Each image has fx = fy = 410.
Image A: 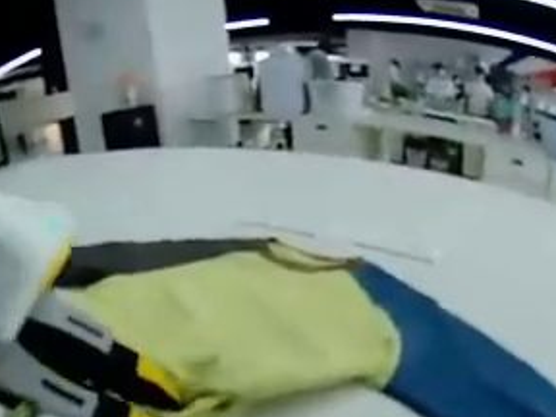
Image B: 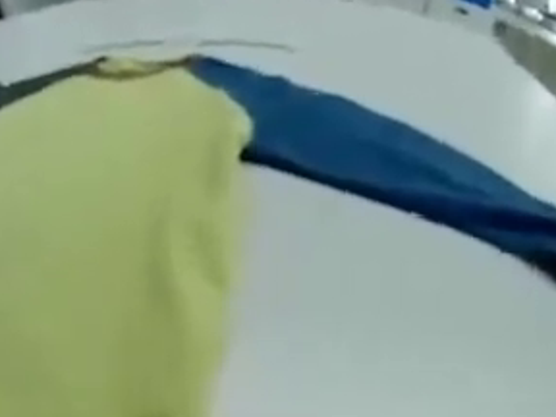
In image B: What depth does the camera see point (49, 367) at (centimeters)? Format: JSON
{"result_cm": 14.3}
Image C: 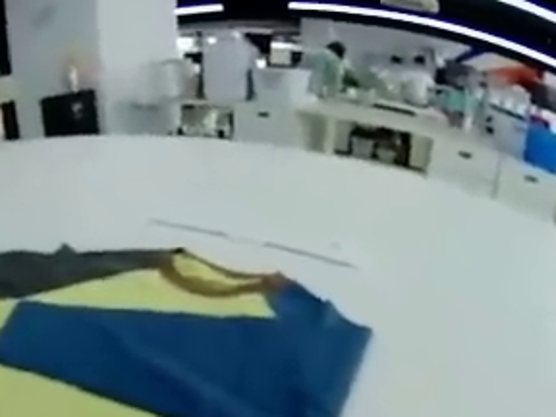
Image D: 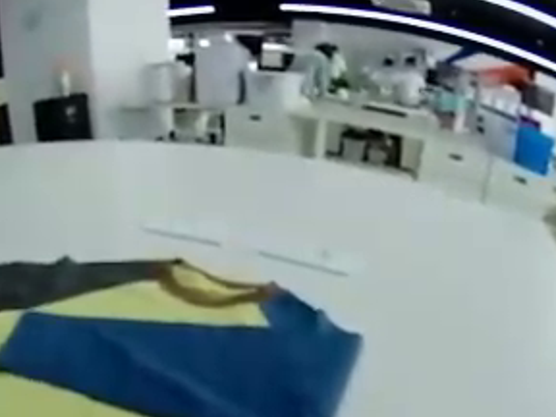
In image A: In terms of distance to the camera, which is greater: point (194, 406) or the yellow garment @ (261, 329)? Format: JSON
{"result": "yellow garment @ (261, 329)"}
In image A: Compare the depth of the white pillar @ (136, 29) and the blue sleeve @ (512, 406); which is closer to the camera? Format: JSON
{"result": "blue sleeve"}
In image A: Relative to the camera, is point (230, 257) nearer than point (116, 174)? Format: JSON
{"result": true}
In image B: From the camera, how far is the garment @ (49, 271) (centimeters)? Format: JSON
{"result_cm": 18.1}
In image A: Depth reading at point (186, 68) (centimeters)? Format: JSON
{"result_cm": 309.7}
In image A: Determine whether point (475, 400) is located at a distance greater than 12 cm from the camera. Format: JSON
{"result": true}
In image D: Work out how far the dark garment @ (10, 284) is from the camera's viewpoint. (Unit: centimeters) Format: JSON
{"result_cm": 39.3}
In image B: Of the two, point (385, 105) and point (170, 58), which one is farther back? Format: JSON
{"result": "point (170, 58)"}
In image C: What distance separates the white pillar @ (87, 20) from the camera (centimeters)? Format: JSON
{"result_cm": 252.9}
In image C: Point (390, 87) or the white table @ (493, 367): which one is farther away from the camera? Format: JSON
{"result": "point (390, 87)"}
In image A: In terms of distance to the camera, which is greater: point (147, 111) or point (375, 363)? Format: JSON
{"result": "point (147, 111)"}
